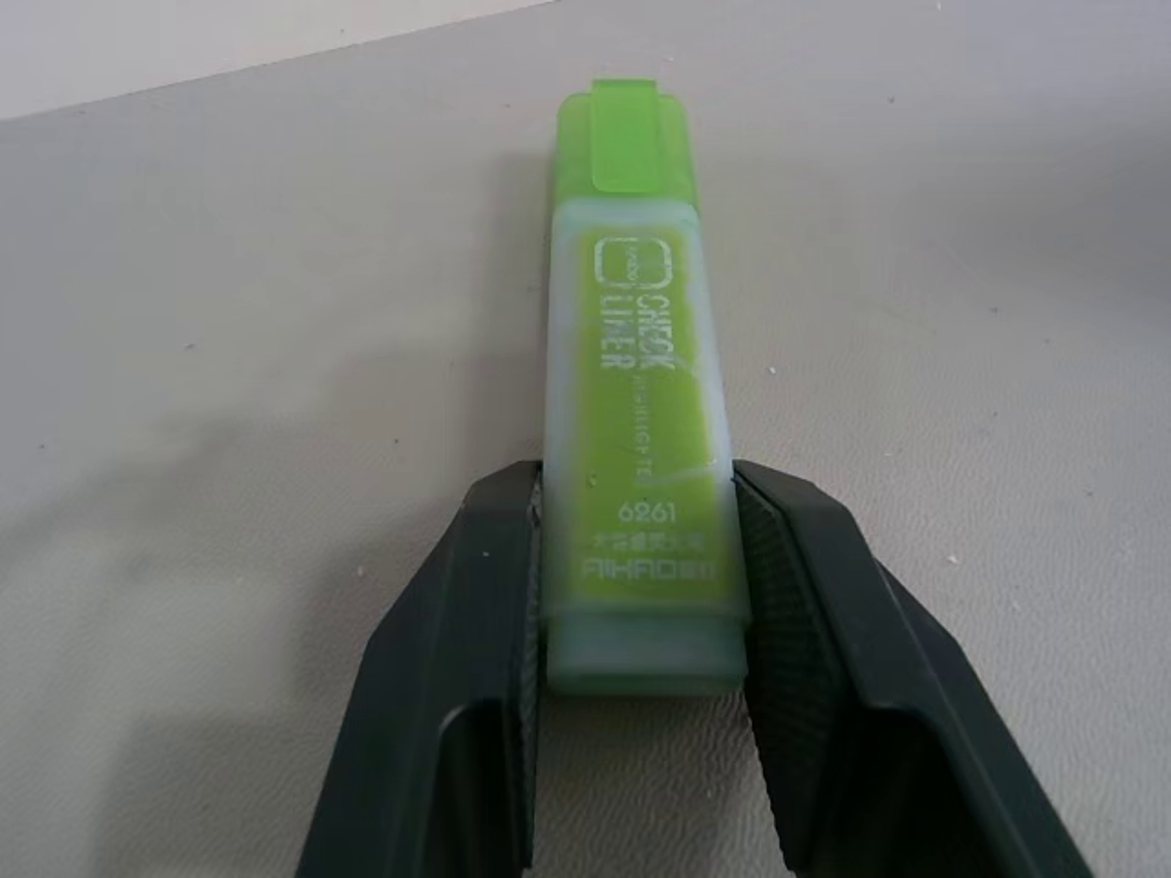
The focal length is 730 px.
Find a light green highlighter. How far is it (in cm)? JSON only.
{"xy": [644, 602], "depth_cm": 8.2}
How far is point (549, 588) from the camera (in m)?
0.084
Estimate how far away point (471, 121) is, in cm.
16.3
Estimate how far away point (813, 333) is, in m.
0.119
